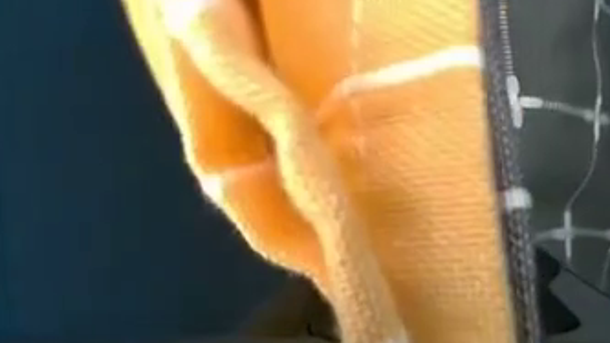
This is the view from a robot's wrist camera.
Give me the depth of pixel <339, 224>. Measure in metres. about 0.067 metres
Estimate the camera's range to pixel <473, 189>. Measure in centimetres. about 6.8 centimetres
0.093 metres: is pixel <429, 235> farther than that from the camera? no
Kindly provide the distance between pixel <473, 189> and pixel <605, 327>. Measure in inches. about 0.8 inches
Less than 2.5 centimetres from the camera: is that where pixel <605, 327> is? no
